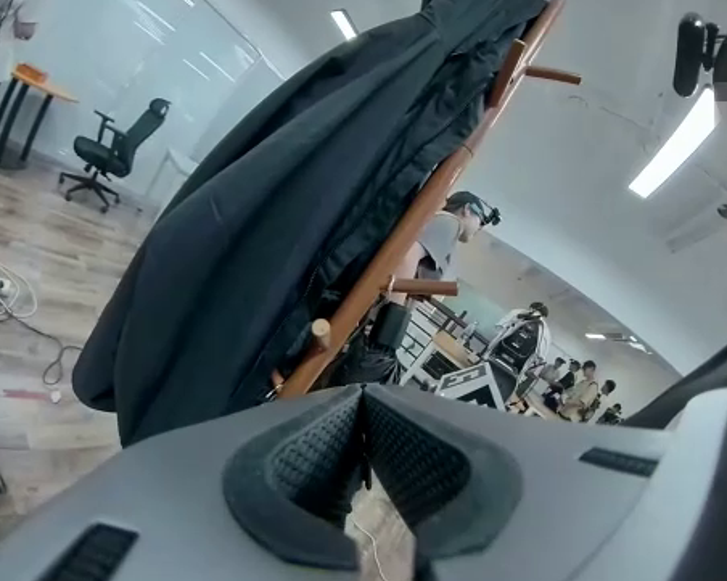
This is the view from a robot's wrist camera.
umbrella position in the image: Not visible
coat pixel: (308,211)
